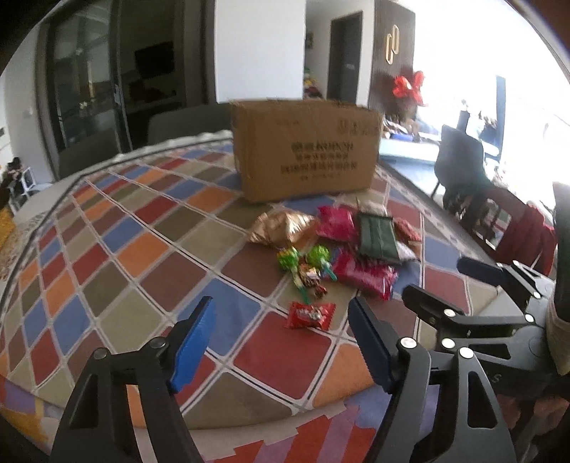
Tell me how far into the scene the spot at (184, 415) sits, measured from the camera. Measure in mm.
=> 122 mm
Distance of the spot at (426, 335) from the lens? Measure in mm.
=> 172 mm
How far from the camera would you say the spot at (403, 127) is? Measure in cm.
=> 209.0 cm
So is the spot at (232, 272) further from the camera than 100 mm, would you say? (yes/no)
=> Yes
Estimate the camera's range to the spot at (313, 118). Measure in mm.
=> 264 mm
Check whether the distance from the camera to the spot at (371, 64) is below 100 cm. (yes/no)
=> No
